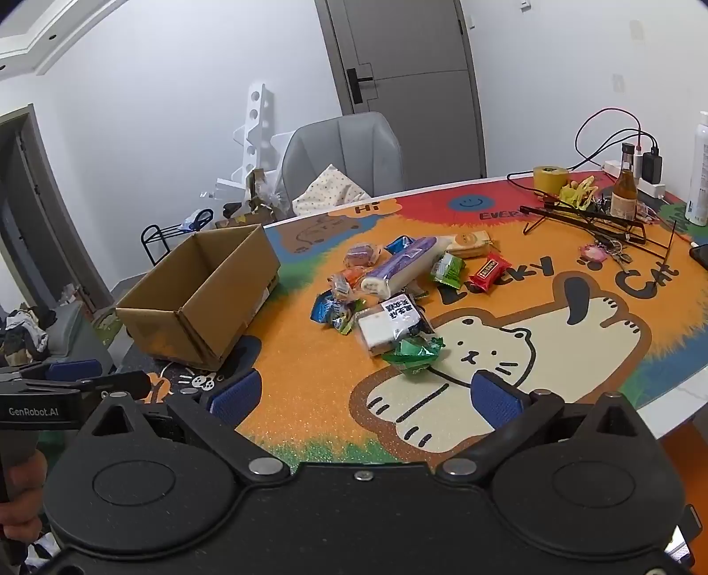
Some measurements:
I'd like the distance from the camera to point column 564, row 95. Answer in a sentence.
In this image, the depth of point column 564, row 95 is roughly 90.6 centimetres.

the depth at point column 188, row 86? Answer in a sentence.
The estimated depth of point column 188, row 86 from the camera is 165.3 centimetres.

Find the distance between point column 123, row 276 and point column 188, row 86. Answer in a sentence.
Point column 123, row 276 and point column 188, row 86 are 182.0 centimetres apart.

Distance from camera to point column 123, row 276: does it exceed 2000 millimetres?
yes

